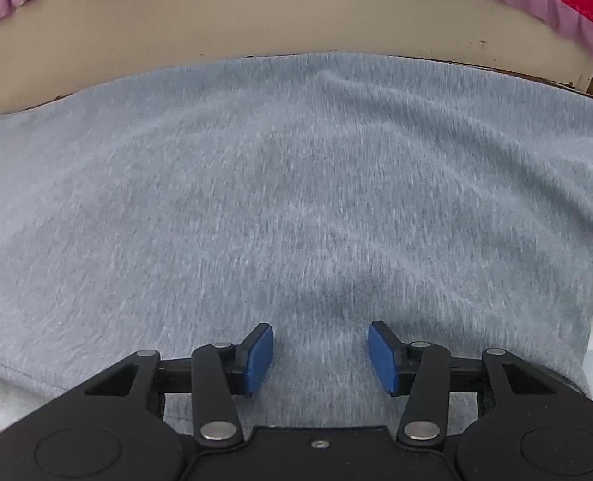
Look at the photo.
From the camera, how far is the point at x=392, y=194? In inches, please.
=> 6.6 inches.
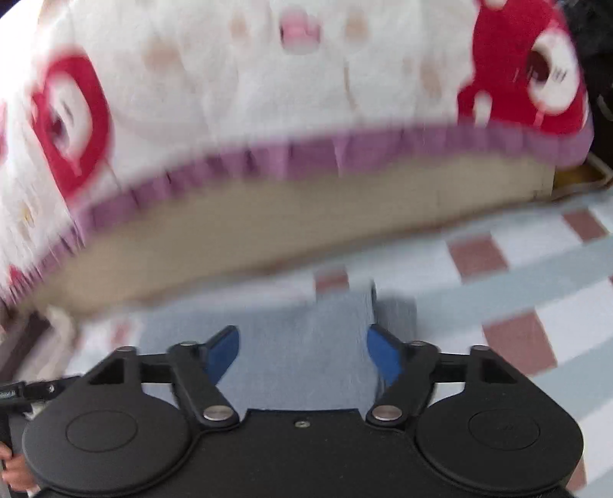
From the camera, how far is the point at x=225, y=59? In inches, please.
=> 8.9 inches.
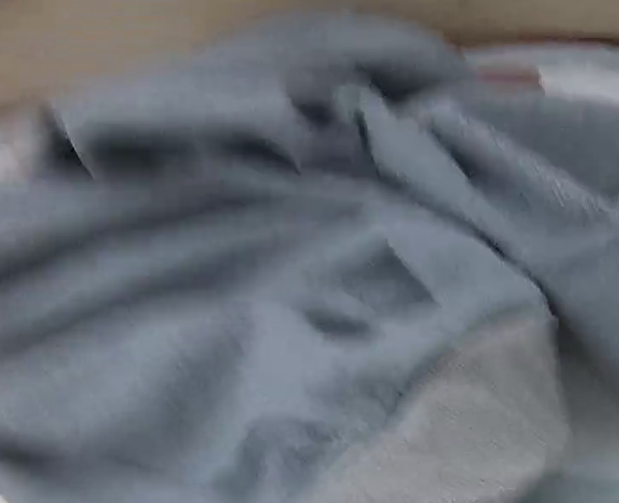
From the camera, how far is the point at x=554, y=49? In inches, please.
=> 19.4 inches.
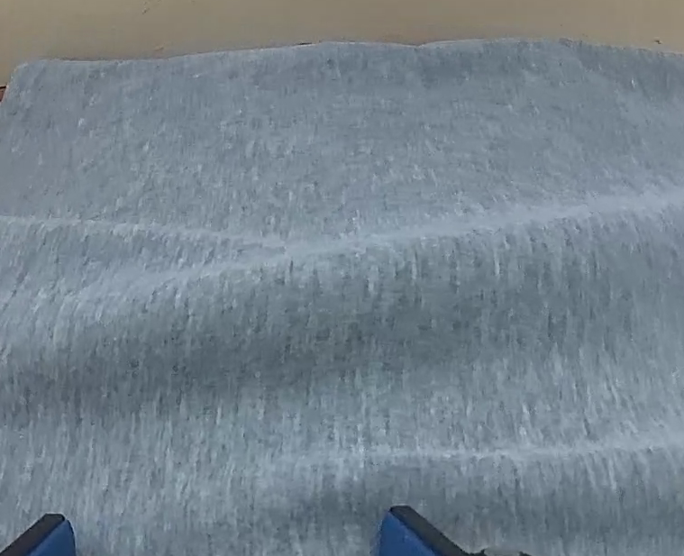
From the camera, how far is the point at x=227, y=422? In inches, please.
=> 6.3 inches.
